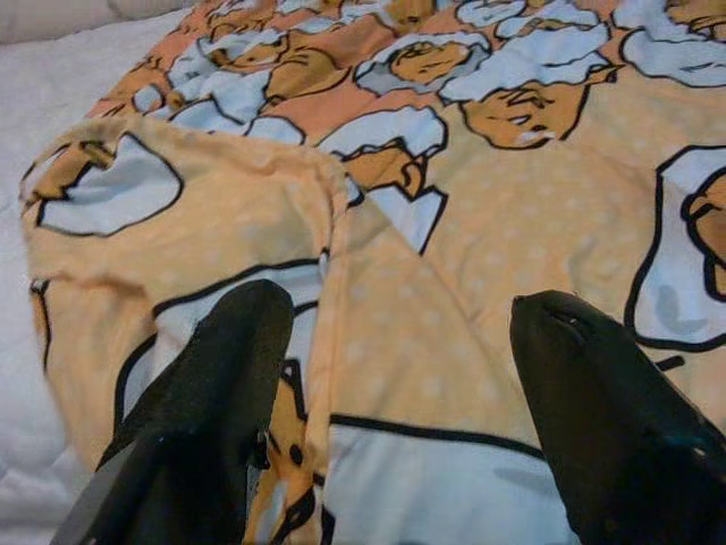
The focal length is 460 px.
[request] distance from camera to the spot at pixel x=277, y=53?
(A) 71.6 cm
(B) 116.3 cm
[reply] A
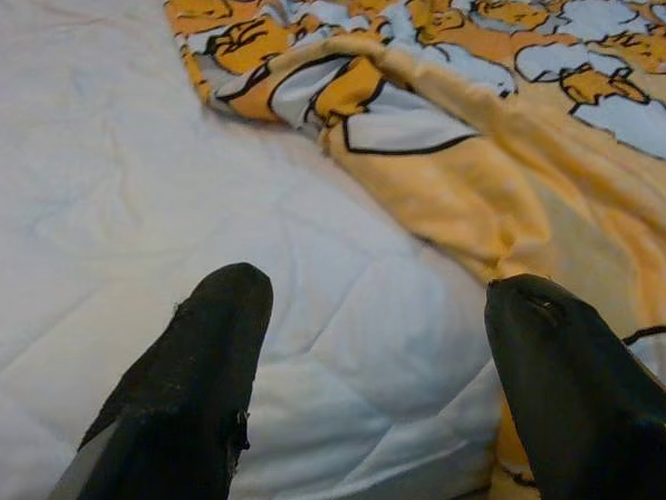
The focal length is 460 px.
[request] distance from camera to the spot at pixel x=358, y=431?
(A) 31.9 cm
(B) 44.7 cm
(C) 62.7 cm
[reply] A
